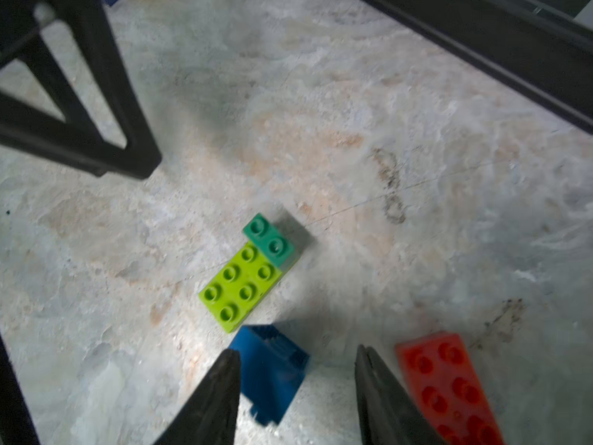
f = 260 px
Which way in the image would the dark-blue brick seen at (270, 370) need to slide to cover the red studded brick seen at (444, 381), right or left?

right

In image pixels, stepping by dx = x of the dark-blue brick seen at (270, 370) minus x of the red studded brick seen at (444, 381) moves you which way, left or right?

left

